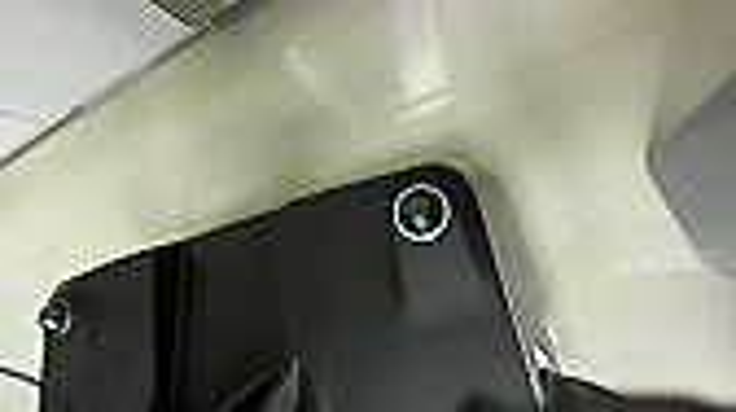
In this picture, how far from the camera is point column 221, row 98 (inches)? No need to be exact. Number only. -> 34
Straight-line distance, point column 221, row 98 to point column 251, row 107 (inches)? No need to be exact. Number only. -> 3
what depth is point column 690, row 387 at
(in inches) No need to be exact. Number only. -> 20
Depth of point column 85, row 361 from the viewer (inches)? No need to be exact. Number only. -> 21
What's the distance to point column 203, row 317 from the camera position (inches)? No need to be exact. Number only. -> 20
